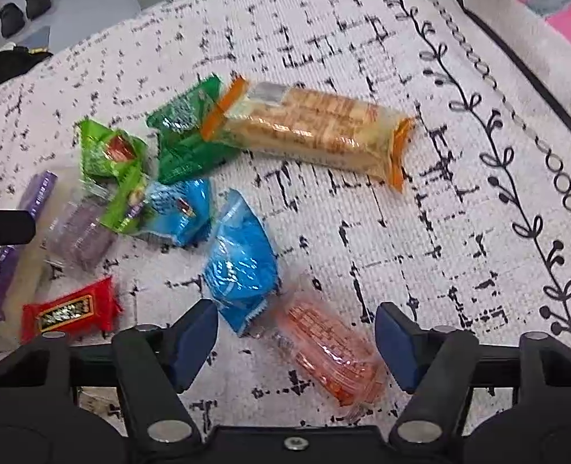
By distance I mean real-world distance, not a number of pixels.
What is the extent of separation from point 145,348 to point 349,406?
111 millimetres

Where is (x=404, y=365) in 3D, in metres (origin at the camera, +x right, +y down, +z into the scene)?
(0.028, 0.032, 0.096)

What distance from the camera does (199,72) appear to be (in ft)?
0.909

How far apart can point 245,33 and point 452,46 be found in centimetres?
15.2

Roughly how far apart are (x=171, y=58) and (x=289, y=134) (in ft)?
0.500

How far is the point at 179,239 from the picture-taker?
21.6cm

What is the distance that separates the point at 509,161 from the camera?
19.0cm

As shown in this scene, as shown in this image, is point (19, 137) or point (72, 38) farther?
point (72, 38)

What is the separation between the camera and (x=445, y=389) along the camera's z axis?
0.224 feet

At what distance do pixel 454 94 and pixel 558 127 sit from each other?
0.205ft

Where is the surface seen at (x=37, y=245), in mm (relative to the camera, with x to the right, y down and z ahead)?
(-152, 10, 231)

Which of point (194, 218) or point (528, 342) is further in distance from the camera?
point (194, 218)

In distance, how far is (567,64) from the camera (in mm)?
185

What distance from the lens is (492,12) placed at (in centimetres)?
23.2

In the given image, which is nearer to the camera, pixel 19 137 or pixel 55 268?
pixel 55 268

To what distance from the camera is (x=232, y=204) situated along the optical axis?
195 millimetres

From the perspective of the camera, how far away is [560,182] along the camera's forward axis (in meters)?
0.179

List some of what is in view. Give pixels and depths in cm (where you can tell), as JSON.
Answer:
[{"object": "cracker pack", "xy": [317, 130], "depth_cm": 20.0}, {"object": "blue packet", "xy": [240, 260], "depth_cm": 18.4}, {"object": "orange-red clear-wrapped snack", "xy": [330, 353]}, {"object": "patterned worktop", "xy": [455, 202], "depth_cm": 19.3}]
